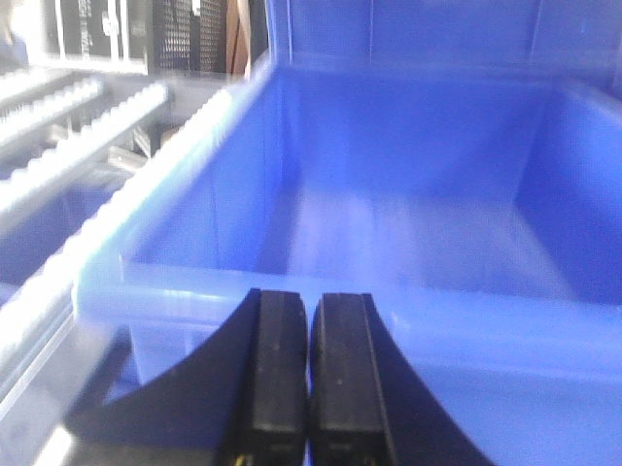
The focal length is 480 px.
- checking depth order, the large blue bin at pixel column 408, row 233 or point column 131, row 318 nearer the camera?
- Point column 131, row 318 is in front.
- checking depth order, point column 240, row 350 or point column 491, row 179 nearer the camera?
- Point column 240, row 350 is in front.
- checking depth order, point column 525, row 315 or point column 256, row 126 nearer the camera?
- Point column 525, row 315 is in front.
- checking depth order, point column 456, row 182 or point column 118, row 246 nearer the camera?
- Point column 118, row 246 is in front.
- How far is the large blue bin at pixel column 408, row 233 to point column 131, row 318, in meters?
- Around 0.413 meters, point to point.
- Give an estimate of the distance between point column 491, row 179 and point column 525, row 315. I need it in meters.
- approx 0.464 meters
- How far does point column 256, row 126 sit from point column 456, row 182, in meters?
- Somewhere around 0.298 meters.
